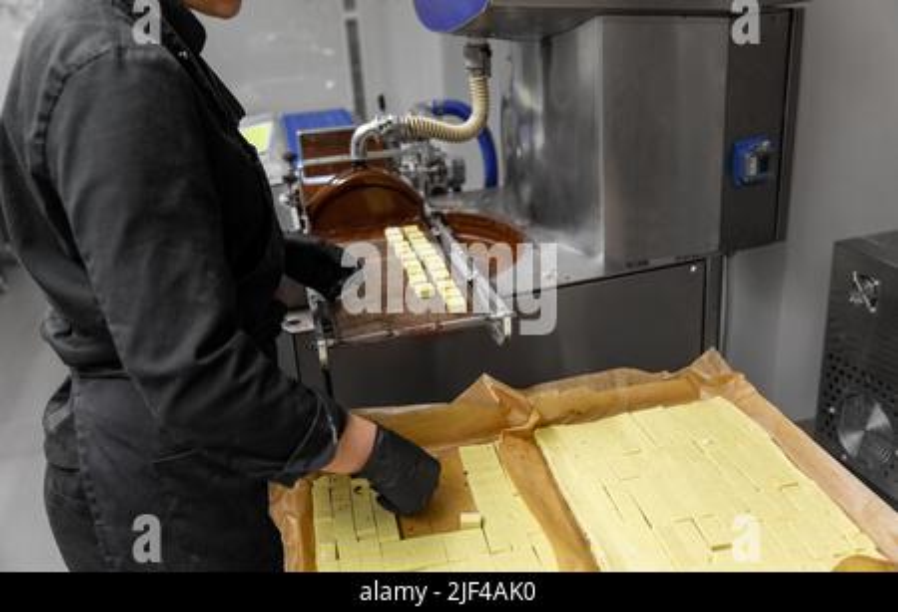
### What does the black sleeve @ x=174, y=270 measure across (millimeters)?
147mm

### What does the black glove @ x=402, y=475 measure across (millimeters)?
113mm

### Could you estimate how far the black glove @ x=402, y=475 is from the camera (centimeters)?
136.0cm

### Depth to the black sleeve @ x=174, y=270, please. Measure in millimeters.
1188mm

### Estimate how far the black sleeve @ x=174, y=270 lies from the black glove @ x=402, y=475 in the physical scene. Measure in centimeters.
38.5cm

